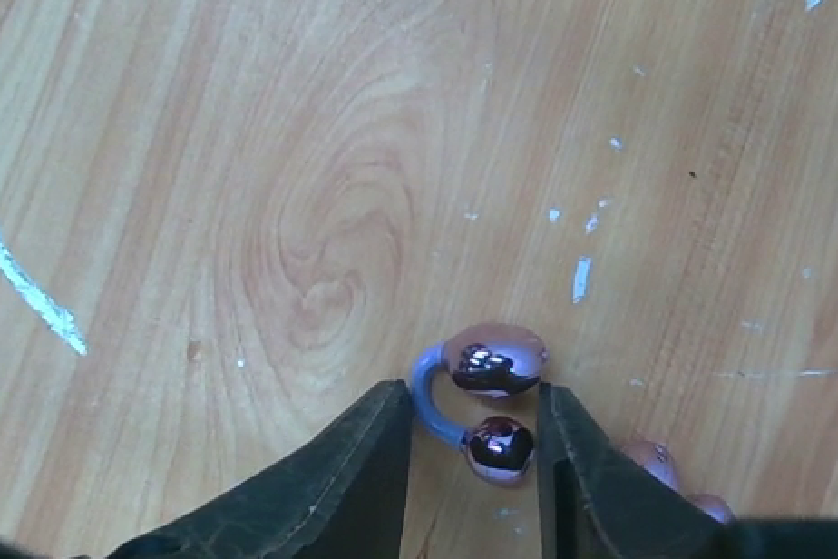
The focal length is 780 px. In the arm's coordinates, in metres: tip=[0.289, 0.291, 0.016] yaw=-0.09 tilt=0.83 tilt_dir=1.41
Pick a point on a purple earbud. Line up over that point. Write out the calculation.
Purple earbud: at (496, 365)
Where the gripper would land: (466, 406)
Gap right in the picture ≈ 0.005 m
Gap up in the picture ≈ 0.009 m
Picture right, in the arm's axes = (cos(yaw), sin(yaw)) = (cos(-0.09), sin(-0.09)) = (0.996, -0.090)
Picture up, in the arm's axes = (-sin(yaw), cos(yaw)) = (0.090, 0.996)
Move = gap right × picture right + gap up × picture up = 0.005 × (0.996, -0.090) + 0.009 × (0.090, 0.996) = (0.006, 0.009) m
New position = tip + move = (0.289, 0.291) + (0.006, 0.009) = (0.295, 0.300) m
Distance to move = √(0.006² + 0.009²) = 0.011 m
Lined up already (within 0.02 m)? 0.011 < 0.02, so yes
